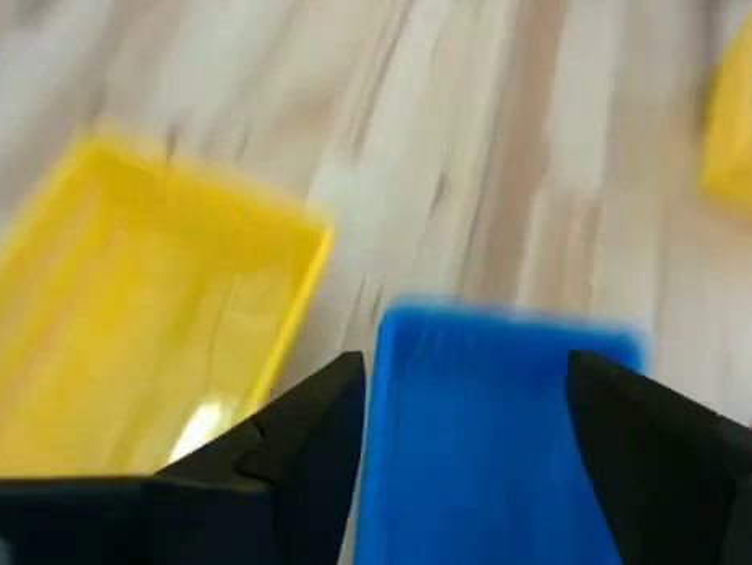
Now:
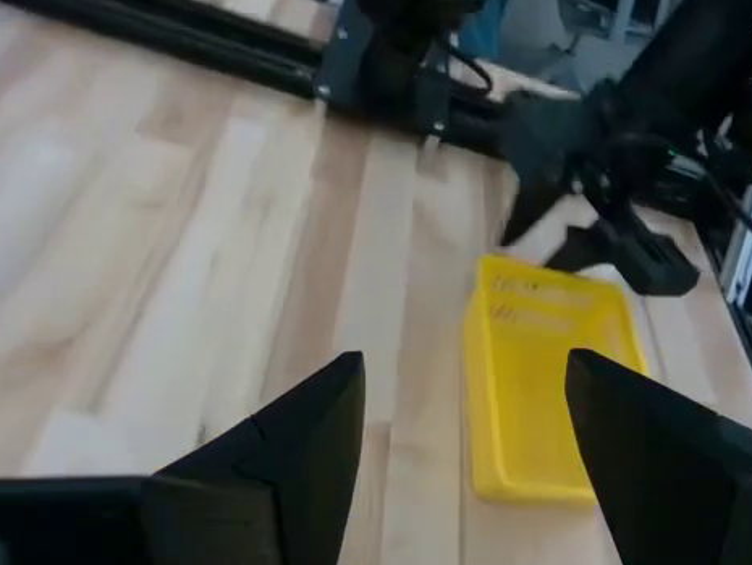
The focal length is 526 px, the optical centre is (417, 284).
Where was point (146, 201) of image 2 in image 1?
out of view
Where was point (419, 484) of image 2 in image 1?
[626, 253]
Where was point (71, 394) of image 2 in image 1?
[337, 142]
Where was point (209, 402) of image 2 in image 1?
[445, 162]
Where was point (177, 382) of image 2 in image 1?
[417, 142]
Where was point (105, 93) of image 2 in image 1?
out of view
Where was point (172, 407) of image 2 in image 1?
[415, 162]
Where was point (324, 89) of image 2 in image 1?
out of view
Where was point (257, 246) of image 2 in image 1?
[475, 27]
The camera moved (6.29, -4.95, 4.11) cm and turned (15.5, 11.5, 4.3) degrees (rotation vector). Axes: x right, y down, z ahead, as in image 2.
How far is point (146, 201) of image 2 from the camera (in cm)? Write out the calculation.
Same point in image 1: out of view, so can't triangulate
Depth by eye ≈ 35.4 cm
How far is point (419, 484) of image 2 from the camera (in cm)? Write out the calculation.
Same point in image 1: (626, 253)
Lens distortion: small
Without the rotation = (626, 253) rotated by (-15.5, -11.5, -4.3) degrees = (516, 384)
Parallax in y = 384 − 484 = -100 px
Pixels from centre = 384 − 284 = 100 px
Depth = (focal length × move down − pixels from centre × move ahead) ÷ parallax = (526 × (-4.95) − 100 × 4.11) ÷ (-100) = (-2603.7 − 411) ÷ (-100) = -3014.7 ÷ (-100) = 30.1 cm
